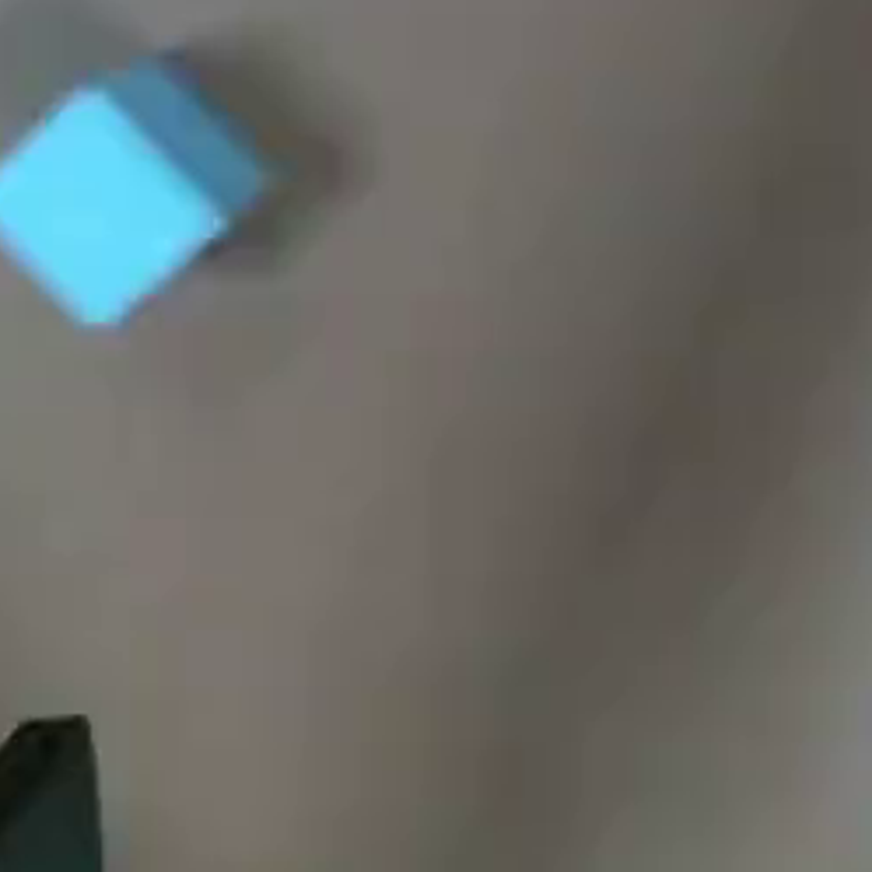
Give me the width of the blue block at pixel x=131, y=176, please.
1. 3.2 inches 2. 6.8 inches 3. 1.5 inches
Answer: 1
